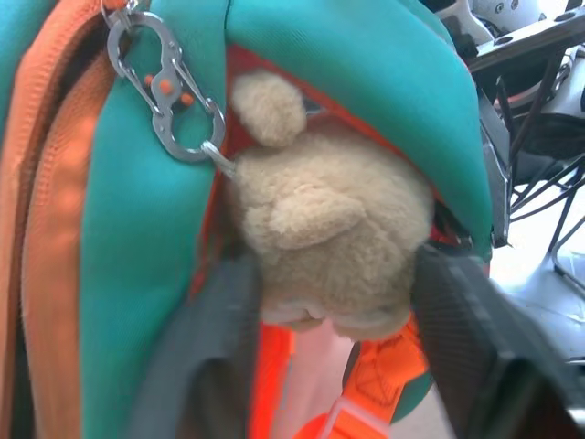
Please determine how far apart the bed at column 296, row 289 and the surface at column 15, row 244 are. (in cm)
I can't tell, because I don't see any bed.

